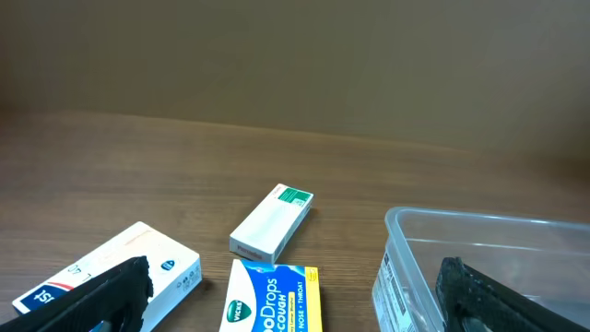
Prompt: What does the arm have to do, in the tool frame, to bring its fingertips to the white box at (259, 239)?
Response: 37 mm left / 128 mm down / 170 mm forward

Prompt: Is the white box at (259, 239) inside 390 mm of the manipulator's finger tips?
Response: yes

